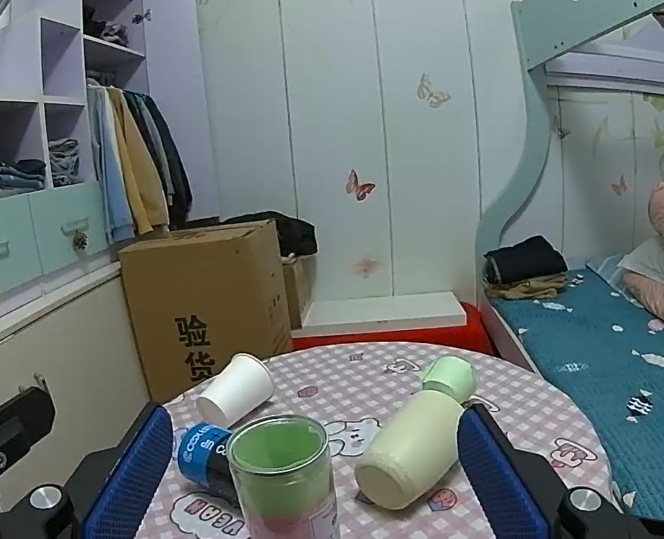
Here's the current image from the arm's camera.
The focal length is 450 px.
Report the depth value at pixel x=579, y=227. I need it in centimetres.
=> 180 centimetres
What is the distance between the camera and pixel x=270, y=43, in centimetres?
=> 173 centimetres
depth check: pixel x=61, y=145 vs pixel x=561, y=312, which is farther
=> pixel x=561, y=312
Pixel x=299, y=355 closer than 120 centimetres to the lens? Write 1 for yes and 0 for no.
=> 1
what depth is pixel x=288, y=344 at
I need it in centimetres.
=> 155 centimetres
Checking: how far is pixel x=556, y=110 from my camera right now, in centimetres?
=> 169 centimetres
